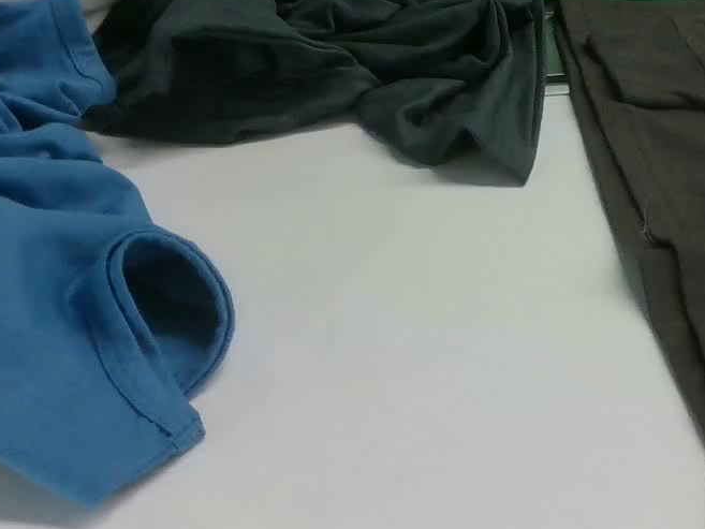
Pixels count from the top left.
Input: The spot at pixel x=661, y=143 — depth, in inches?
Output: I'd say 18.8 inches.
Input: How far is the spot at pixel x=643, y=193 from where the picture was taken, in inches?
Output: 17.3 inches from the camera.
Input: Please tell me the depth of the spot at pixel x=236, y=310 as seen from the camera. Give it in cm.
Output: Around 39.7 centimetres.
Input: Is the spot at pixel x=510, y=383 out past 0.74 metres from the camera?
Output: Nope
